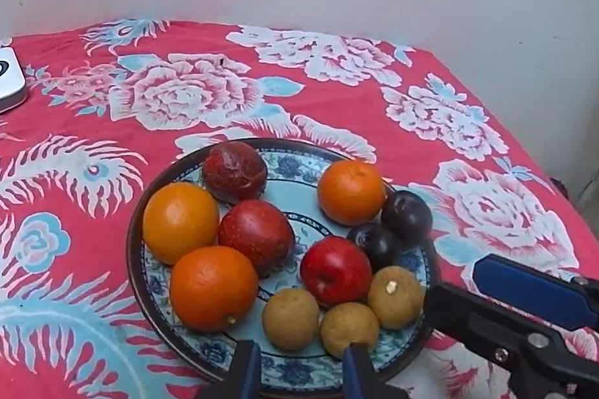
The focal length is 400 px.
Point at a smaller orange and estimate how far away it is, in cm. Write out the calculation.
Location: (350, 190)
Edges: (321, 177), (381, 207)
Apparent size = sqrt((381 - 321)^2 + (207 - 177)^2) = 67 px
True size ≈ 3.4 cm
Depth = focal length * true size / apparent size = 400 * 3.4 / 67 = 20.3 cm
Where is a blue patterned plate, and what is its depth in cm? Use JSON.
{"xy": [303, 377], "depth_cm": 15.0}
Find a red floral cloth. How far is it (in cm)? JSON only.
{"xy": [0, 339], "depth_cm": 13.1}
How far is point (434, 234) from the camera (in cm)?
22.8
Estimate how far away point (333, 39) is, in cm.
37.9
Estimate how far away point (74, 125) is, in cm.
21.7
